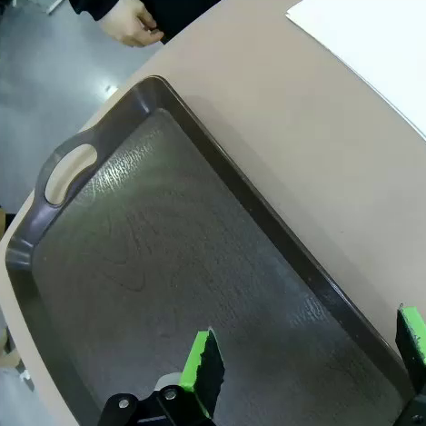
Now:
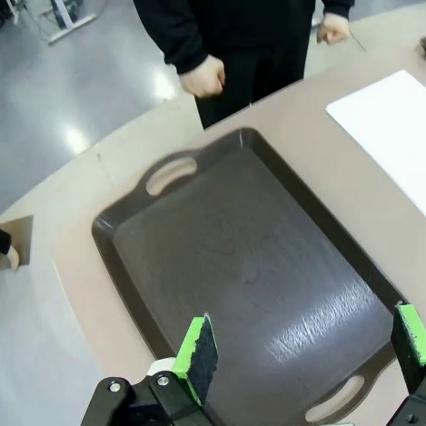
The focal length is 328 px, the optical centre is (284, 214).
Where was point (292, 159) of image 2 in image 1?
[229, 113]
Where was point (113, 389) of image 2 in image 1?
on the gripper
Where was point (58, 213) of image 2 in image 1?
hidden
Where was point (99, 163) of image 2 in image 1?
hidden
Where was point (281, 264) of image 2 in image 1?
[209, 307]
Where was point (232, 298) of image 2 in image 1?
[149, 355]
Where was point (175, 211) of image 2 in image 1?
[78, 225]
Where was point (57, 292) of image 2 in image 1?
hidden
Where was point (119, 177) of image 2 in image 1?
hidden
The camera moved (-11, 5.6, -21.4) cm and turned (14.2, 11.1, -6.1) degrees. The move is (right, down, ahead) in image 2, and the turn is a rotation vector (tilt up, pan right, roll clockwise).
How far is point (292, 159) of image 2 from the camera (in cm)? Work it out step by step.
Same point in image 1: (229, 113)
Lens distortion: too large to triangulate
Depth by eye ≈ 49.5 cm
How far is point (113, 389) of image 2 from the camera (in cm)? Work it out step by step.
Same point in image 1: it moves with the camera, so can't triangulate
Depth by eye ≈ 8.1 cm
